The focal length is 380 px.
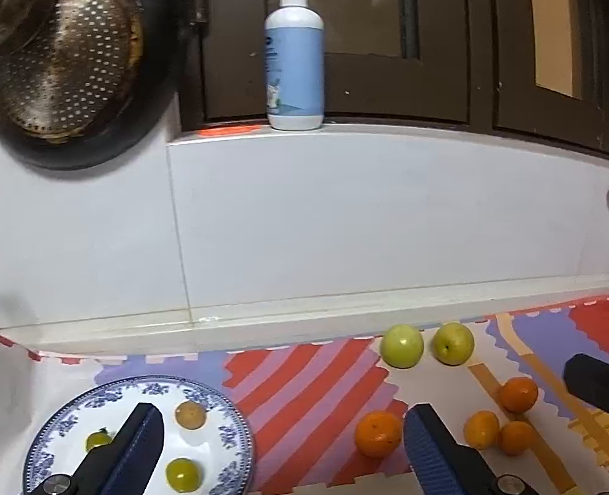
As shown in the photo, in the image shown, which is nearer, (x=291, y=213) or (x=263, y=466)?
(x=263, y=466)

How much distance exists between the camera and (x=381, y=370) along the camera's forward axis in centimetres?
40.0

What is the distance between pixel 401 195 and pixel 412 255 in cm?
7.6

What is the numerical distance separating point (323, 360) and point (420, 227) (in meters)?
0.189

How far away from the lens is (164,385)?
1.181 ft

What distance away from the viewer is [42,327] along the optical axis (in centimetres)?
38.3

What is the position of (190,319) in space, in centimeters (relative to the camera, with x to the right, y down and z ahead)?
(-13.1, 8.0, 41.7)

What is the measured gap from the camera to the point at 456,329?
398 mm

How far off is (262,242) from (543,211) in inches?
15.03

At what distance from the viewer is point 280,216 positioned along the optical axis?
1.300 feet

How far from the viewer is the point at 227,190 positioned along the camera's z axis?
376 millimetres

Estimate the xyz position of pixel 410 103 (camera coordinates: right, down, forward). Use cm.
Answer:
(13.2, -18.3, 44.4)

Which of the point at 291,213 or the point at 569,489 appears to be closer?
the point at 569,489

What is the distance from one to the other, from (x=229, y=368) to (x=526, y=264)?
42.4 centimetres

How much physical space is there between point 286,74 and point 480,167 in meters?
0.243

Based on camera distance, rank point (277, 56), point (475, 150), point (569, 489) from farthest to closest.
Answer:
point (475, 150) > point (277, 56) > point (569, 489)

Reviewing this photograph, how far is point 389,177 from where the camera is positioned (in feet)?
1.317

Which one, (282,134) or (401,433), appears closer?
(401,433)

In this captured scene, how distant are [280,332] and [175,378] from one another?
0.425 ft

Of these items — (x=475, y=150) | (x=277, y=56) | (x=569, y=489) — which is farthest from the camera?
(x=475, y=150)

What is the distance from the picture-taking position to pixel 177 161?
0.356 m

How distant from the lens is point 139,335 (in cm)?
39.7

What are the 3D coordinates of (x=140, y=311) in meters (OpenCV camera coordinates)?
(-0.188, 0.069, 0.404)
